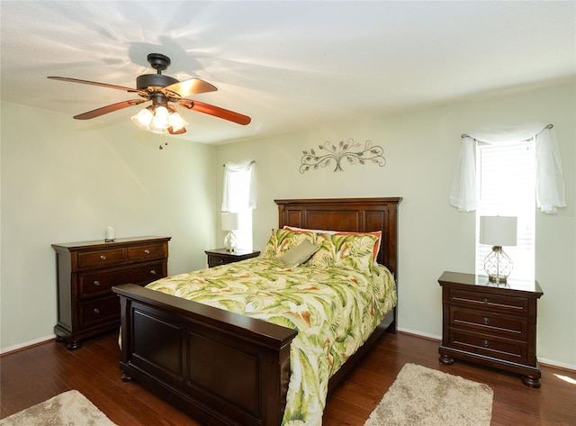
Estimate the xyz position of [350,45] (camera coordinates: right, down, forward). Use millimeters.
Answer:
(416, -1112, 2057)

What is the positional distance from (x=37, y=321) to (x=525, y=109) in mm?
5374

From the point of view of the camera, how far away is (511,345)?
2.58 m

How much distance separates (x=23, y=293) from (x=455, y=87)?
474cm

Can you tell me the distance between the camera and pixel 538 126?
2.80 metres

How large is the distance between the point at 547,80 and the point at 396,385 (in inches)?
112

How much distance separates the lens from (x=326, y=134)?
4121 millimetres

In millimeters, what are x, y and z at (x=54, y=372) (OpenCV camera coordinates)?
(-2039, 1391, 2703)

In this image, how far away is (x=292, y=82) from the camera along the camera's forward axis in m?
2.67

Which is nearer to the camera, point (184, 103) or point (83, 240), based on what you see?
point (184, 103)

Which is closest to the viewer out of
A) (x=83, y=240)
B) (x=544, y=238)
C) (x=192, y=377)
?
(x=192, y=377)

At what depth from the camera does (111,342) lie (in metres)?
3.29

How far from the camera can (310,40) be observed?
6.51 feet

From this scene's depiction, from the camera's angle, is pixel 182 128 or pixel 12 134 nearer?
pixel 182 128

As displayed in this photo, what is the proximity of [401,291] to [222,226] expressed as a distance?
2.61 m

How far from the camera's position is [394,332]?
11.6 ft

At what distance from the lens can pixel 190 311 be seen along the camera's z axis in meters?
2.01

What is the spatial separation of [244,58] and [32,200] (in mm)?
2794

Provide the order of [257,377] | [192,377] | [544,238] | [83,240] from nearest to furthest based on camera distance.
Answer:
[257,377] < [192,377] < [544,238] < [83,240]

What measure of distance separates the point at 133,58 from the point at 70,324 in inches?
107

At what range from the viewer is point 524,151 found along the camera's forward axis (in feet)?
9.59

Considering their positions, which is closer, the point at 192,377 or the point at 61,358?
the point at 192,377

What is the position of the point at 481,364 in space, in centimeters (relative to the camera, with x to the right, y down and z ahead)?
(169, 132, 270)
